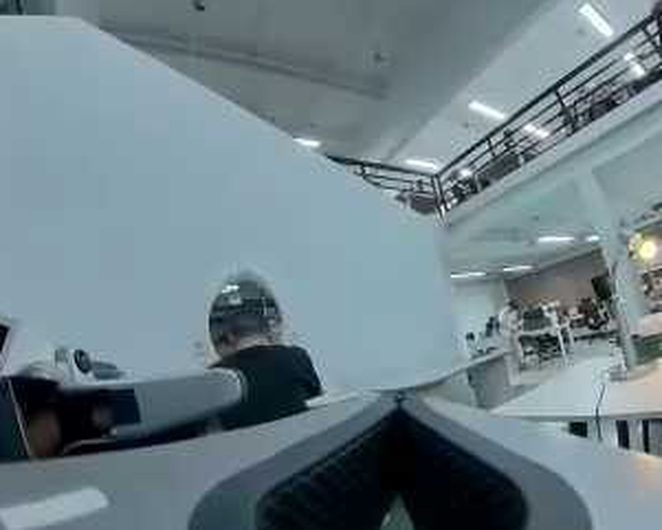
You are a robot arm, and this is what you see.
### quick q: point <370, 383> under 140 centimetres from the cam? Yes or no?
No.

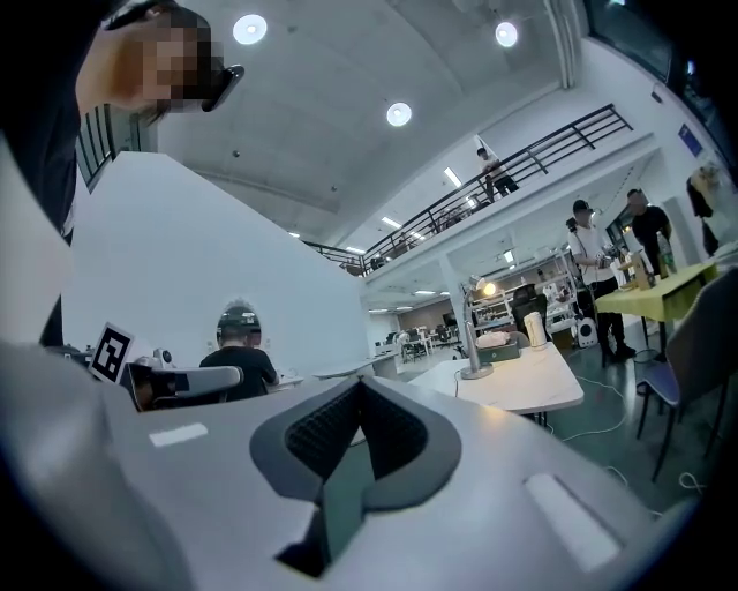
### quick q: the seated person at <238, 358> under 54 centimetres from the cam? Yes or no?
No.

